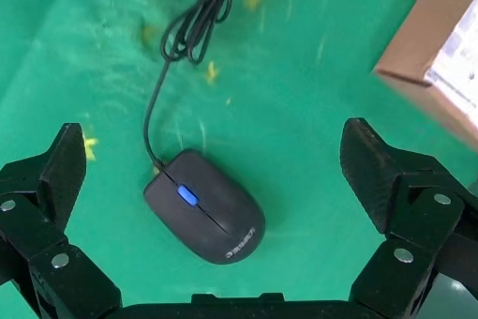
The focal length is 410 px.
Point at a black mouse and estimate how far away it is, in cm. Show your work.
Location: (206, 205)
Endpoints: (179, 239), (236, 181)
Span in the image = √((236 - 179)² + (239 - 181)²) = 81 px
Real span ≈ 6.3 cm
Depth = focal length × real span / span in the image = 410 × 6.3 / 81 = 31.9 cm
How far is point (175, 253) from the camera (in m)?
0.334
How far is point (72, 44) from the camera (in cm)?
25.7
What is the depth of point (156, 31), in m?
0.271
